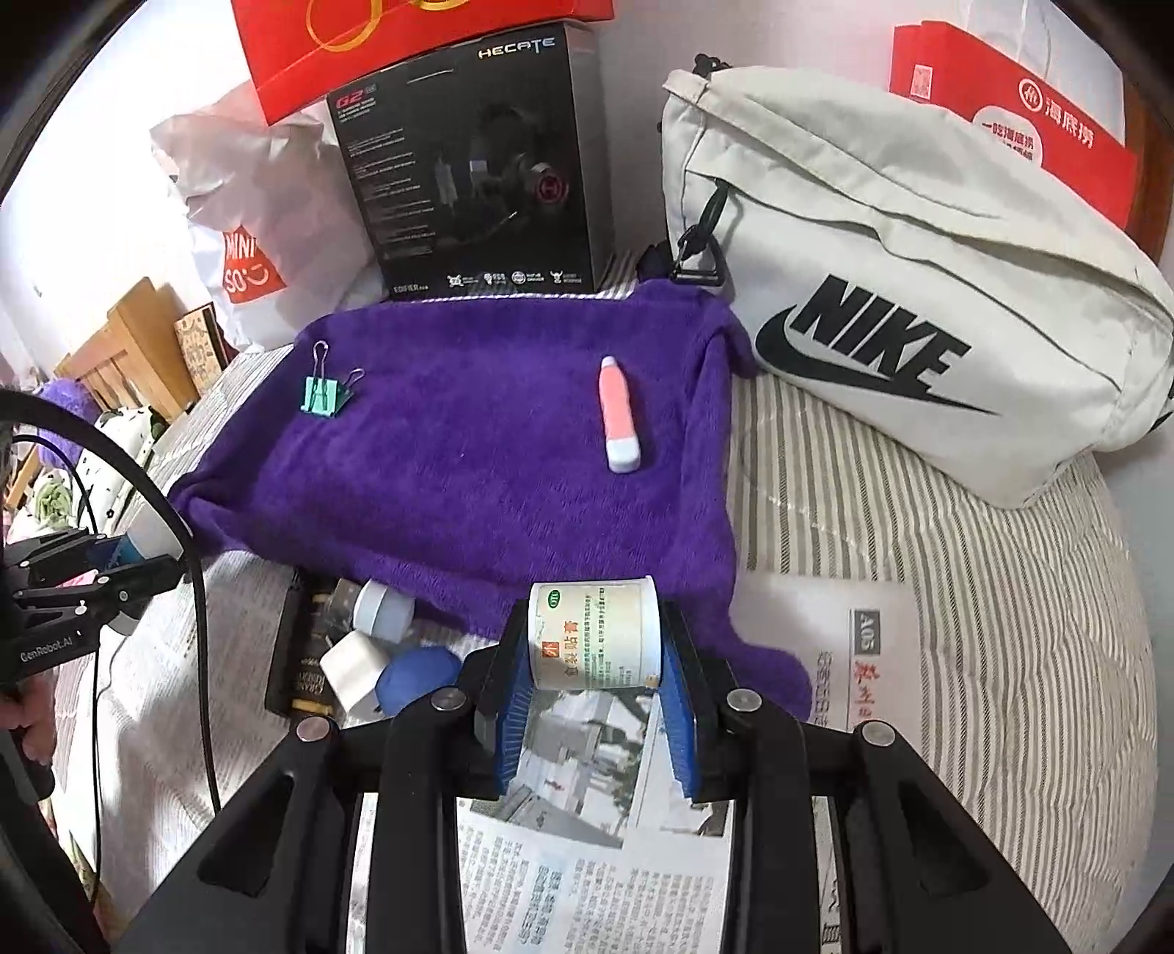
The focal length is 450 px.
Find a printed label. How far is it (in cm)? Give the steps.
Location: (599, 635)
Edge pixels: (530, 639), (645, 634)
Apparent span = √((645 - 530)² + (639 - 634)²) = 115 px
Actual span ≈ 2.6 cm
Depth = focal length · actual span / apparent span = 450 · 2.6 / 115 = 10.2 cm
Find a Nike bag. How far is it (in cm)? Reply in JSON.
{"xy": [881, 294], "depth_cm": 17.1}
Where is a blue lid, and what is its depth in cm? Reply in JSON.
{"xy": [419, 679], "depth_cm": 14.3}
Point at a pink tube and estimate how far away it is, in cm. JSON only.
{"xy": [621, 415], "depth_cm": 23.7}
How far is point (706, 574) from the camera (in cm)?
15.5
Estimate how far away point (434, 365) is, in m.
0.303
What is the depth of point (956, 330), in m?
0.153
